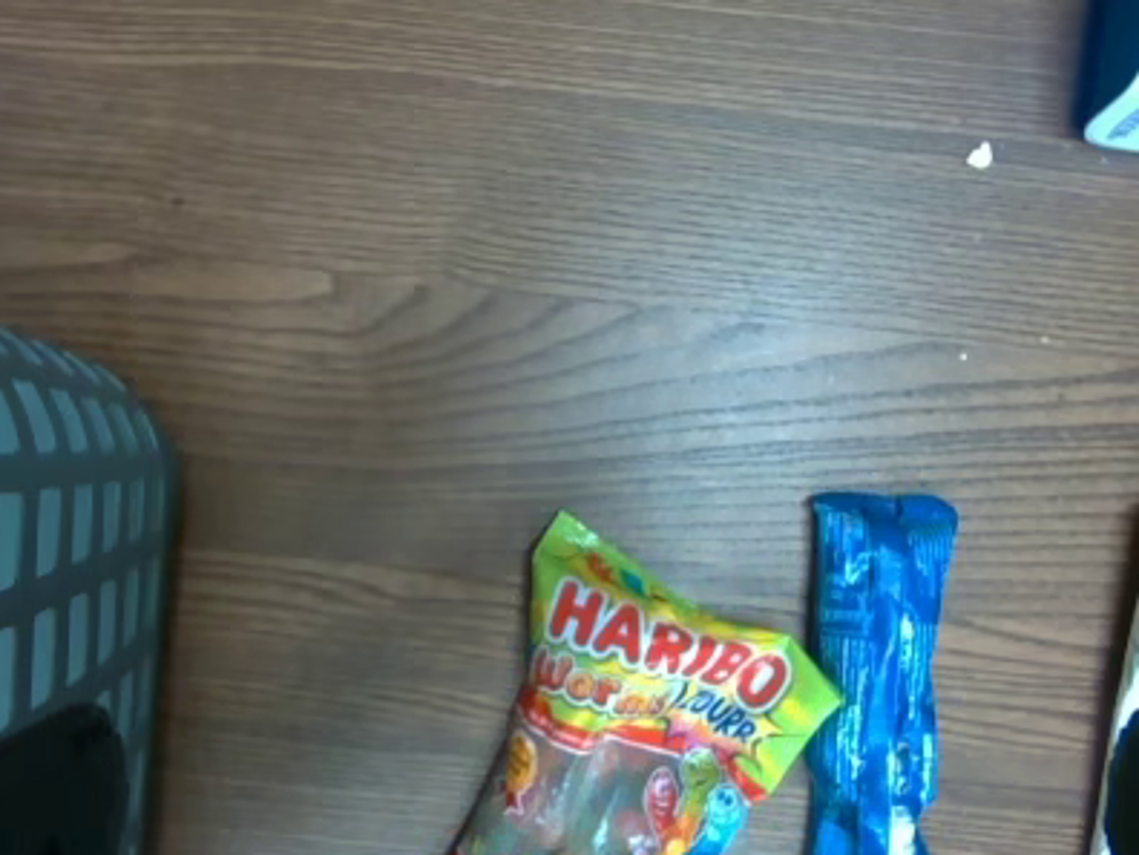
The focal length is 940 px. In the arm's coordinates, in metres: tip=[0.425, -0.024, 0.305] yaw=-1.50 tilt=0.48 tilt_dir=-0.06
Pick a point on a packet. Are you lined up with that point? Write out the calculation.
Packet: pixel (671, 703)
Going straight down, the gripper lands at: (549, 521)
Error right in the image ≈ 0.049 m
Error up in the image ≈ -0.070 m
Image right, in the arm's axes = (cos(yaw), sin(yaw)) = (cos(-1.50), sin(-1.50)) = (0.071, -0.997)
Image up, in the arm's axes = (-sin(yaw), cos(yaw)) = (0.997, 0.071)
Move = error right * image right + error up * image up = 0.049 * (0.071, -0.997) + (-0.070) * (0.997, 0.071) = (-0.066, -0.054) m
Target = tip + move = (0.425, -0.024) + (-0.066, -0.054) = (0.359, -0.078) m
Distance to move = sqrt((-0.066)^2 + (-0.054)^2) = 0.085 m
Lined up (within 0.02 m)? 0.085 >= 0.02, so no
